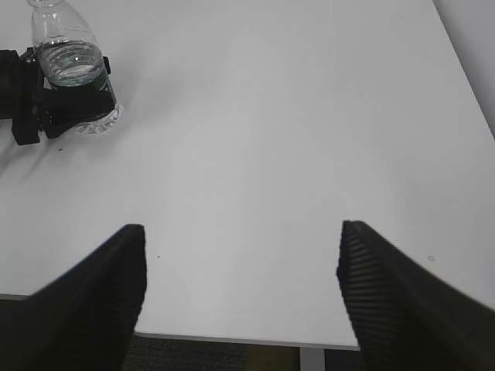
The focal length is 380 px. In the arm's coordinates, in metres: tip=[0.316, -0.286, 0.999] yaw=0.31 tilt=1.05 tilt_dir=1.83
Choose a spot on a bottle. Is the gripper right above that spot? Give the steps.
Bottle: pixel (69, 57)
Where the gripper would land: (220, 370)
Gap right in the picture ≈ -0.152 m
Gap up in the picture ≈ 0.256 m
Picture right, in the arm's axes = (cos(yaw), sin(yaw)) = (cos(0.31), sin(0.31)) = (0.952, 0.305)
Picture up, in the arm's axes = (-sin(yaw), cos(yaw)) = (-0.305, 0.952)
Move = gap right × picture right + gap up × picture up = -0.152 × (0.952, 0.305) + 0.256 × (-0.305, 0.952) = (-0.223, 0.197) m
Target = tip + move = (0.316, -0.286) + (-0.223, 0.197) = (0.093, -0.089) m
Distance to move = √((-0.223)² + 0.197²) = 0.298 m
Lined up (within 0.02 m)? 0.298 ≥ 0.02, so no
